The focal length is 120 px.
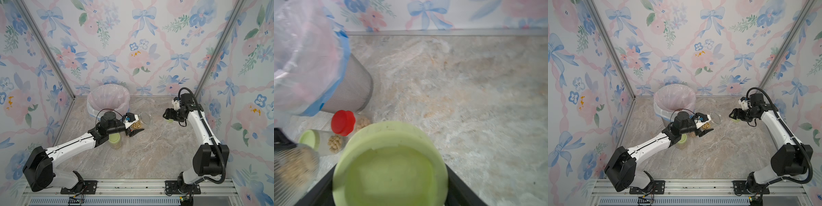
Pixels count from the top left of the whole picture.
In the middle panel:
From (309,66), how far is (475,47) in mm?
469

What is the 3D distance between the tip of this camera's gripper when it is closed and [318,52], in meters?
0.254

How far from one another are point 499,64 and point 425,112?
250 millimetres

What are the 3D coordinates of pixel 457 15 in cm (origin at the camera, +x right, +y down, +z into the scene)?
(15.3, -27.8, 42.2)

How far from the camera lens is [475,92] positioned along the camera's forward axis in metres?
0.374

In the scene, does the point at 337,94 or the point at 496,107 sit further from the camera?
the point at 496,107

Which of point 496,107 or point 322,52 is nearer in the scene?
point 322,52

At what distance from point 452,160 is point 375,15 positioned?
1.970 feet

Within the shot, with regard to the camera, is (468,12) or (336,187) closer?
(336,187)

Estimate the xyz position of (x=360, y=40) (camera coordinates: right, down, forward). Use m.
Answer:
(-0.267, -0.301, 0.564)

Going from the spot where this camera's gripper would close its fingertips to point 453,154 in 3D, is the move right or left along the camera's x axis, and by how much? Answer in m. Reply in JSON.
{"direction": "right", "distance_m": 0.129}

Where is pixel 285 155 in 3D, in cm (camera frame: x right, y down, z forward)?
(-17.9, 7.1, 13.7)

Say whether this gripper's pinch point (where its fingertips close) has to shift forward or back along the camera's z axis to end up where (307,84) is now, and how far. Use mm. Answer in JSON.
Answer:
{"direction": "forward", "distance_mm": 119}

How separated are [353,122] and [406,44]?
1.189 ft

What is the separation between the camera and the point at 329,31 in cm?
22.7

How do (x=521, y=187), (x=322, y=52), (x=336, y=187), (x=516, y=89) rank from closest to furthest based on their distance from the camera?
(x=336, y=187), (x=322, y=52), (x=521, y=187), (x=516, y=89)

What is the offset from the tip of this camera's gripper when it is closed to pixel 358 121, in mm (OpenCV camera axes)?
(-151, 3, 246)

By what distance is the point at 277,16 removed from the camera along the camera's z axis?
0.896ft

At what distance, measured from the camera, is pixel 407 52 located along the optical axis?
1.546 feet

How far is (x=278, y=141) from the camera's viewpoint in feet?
0.473

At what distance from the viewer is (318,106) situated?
0.854 feet

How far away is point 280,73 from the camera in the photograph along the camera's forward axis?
17.3 centimetres

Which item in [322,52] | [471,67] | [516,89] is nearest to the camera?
[322,52]

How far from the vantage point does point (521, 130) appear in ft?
1.078

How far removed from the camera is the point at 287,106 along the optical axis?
21.7 cm

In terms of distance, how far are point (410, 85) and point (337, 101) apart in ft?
0.824

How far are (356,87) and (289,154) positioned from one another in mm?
250
